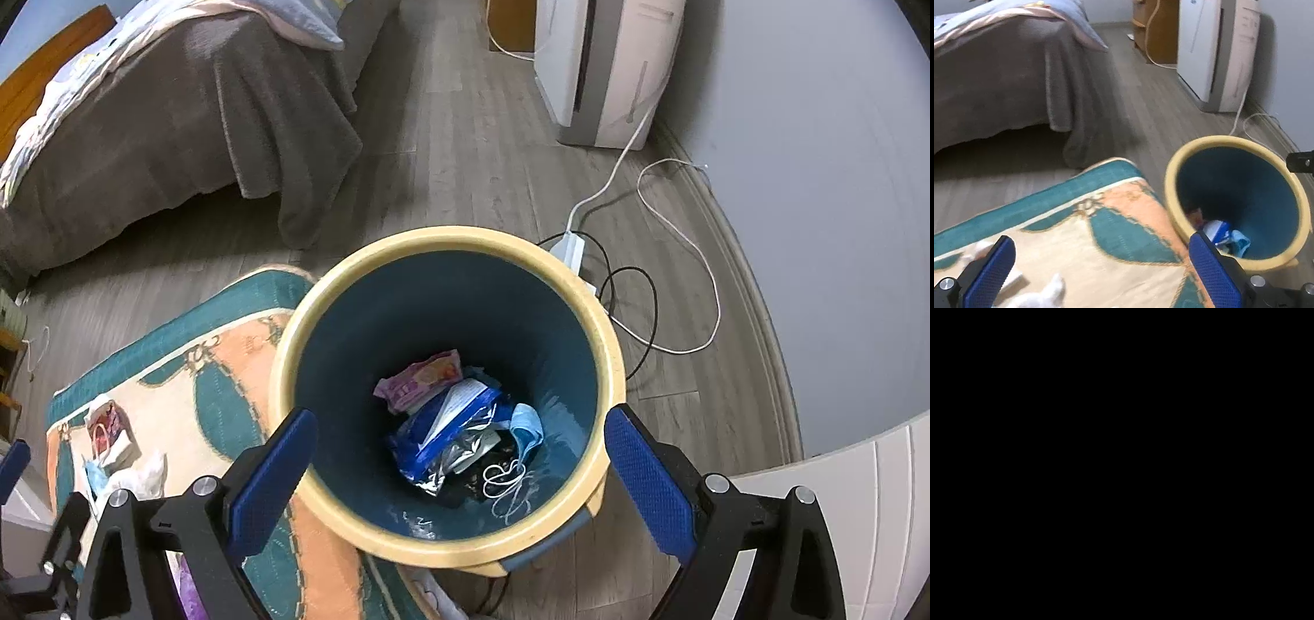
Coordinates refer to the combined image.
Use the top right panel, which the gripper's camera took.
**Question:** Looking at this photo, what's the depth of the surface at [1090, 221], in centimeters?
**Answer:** It's roughly 29 cm from the lens.

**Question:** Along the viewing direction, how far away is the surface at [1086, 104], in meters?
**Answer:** Around 0.69 m.

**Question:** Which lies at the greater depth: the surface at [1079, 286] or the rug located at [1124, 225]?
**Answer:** the rug located at [1124, 225]

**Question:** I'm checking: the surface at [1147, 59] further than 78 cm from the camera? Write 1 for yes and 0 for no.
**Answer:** 1

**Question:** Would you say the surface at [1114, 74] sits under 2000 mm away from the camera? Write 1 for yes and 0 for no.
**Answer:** 1

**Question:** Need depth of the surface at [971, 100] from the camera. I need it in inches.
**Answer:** Estimated at 21 in.

